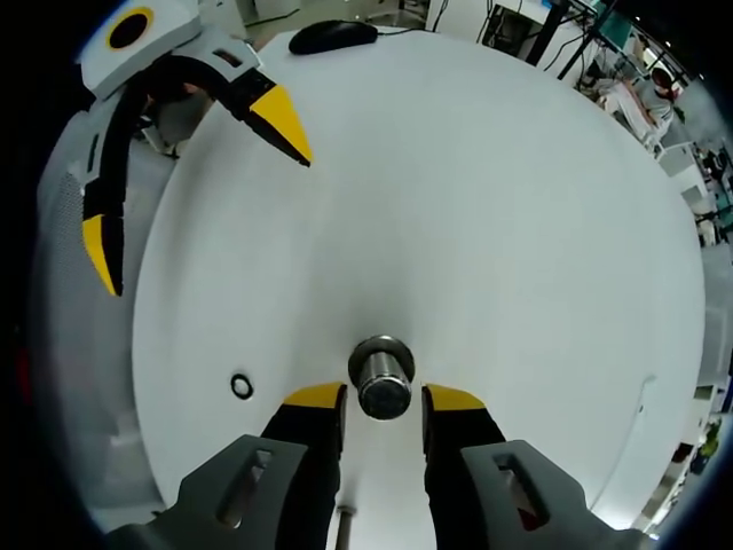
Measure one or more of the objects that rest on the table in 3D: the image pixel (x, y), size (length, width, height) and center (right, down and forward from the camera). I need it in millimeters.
- metal cylinder: [381, 368]; [33, 25, 67]; [6, 43, 107] mm

